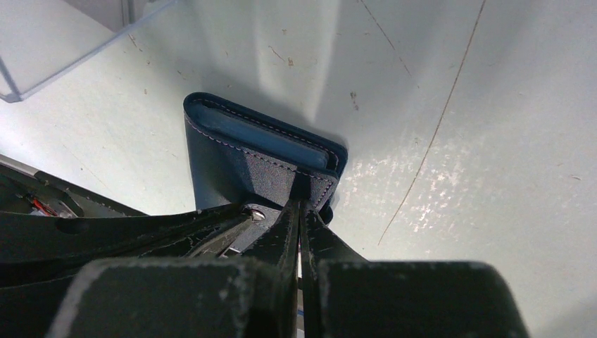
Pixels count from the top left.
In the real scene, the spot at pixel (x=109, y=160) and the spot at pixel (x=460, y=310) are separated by 10.3 inches, point to point.
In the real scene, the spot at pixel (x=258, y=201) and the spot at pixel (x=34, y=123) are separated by 8.4 inches, point to point.
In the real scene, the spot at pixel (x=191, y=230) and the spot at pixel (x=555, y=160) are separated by 5.3 inches, point to point.
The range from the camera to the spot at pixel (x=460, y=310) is 1.2 inches.
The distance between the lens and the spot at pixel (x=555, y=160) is 3.8 inches.
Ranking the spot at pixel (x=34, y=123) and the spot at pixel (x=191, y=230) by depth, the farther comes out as the spot at pixel (x=34, y=123).
